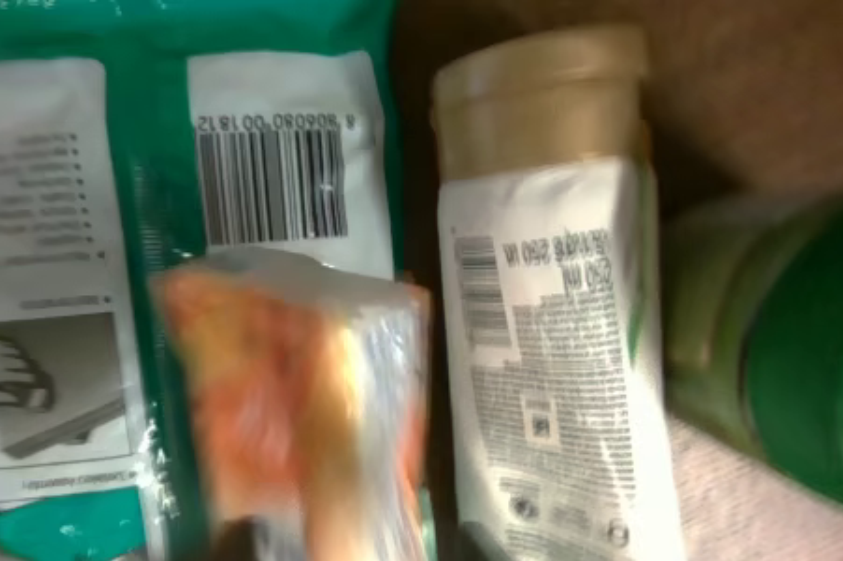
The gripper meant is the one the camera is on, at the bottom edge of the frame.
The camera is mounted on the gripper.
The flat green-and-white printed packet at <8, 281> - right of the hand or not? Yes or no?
No.

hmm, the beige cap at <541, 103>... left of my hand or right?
Right.

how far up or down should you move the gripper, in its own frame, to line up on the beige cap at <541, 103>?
0.063 m up.

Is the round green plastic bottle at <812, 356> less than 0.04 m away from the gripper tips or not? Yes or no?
No.

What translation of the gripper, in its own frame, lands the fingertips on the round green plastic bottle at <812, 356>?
0.081 m right, then 0.025 m up, then 0.021 m forward.

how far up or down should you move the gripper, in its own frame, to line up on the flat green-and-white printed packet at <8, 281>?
0.020 m up.

